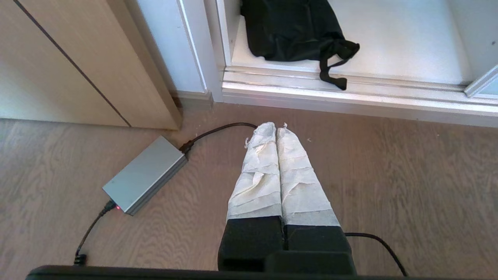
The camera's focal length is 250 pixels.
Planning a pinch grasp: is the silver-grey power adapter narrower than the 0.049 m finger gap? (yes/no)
no

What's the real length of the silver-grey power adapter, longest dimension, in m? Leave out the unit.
0.217

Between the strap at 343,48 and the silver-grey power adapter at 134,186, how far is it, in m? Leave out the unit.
0.760

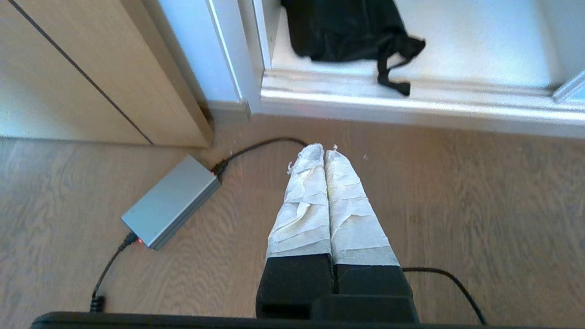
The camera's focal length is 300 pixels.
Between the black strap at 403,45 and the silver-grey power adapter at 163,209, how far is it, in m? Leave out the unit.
0.741

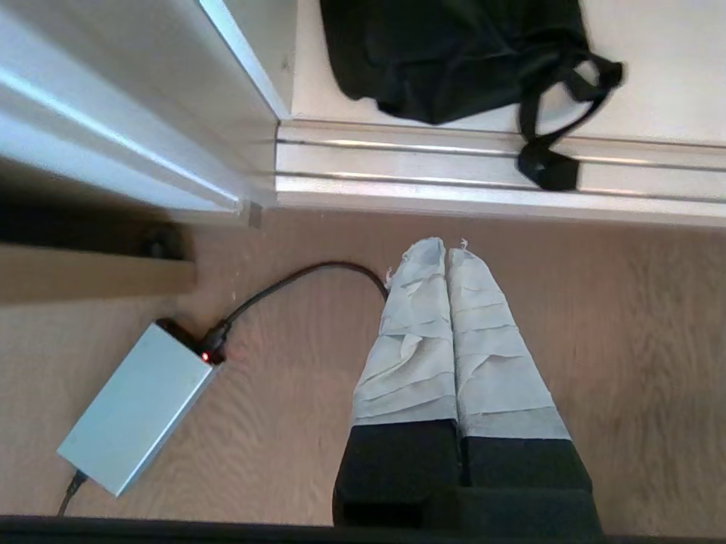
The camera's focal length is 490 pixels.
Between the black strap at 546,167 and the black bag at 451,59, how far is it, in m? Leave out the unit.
0.177

